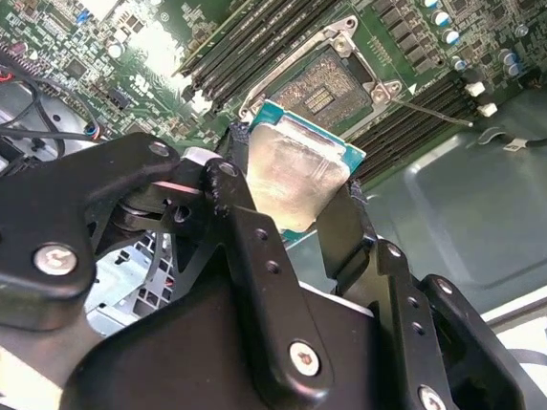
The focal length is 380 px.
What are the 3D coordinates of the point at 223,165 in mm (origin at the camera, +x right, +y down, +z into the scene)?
(-15, -12, 115)

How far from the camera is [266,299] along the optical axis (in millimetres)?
70

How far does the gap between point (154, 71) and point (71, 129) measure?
0.097 metres

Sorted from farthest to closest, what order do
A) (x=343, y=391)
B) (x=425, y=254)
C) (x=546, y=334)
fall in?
1. (x=546, y=334)
2. (x=425, y=254)
3. (x=343, y=391)

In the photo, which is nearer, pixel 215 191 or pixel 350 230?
pixel 215 191

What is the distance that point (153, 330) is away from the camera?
62 millimetres

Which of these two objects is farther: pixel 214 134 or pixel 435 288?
pixel 214 134

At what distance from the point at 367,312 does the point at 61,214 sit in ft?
0.234

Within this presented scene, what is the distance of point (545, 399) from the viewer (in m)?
0.087

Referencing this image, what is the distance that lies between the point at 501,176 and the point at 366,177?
3.82 inches

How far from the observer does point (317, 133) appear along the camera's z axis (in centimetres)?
14.0

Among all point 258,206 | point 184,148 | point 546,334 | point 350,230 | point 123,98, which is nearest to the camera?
point 350,230

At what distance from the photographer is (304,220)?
0.161 m

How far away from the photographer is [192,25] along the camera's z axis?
24.3 cm

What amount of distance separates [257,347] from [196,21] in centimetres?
23.3

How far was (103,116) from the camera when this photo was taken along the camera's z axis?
0.921 feet

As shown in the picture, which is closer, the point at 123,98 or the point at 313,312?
the point at 313,312

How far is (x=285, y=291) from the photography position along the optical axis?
75 millimetres

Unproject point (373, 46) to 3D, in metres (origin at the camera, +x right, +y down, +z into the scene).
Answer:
(0.067, -0.106, 0.251)

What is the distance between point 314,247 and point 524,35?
21.2 cm

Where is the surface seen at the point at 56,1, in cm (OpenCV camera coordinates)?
(-13.8, -13.0, 23.4)

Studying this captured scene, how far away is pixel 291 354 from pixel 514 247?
0.195 metres

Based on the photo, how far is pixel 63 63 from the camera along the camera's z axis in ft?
0.843
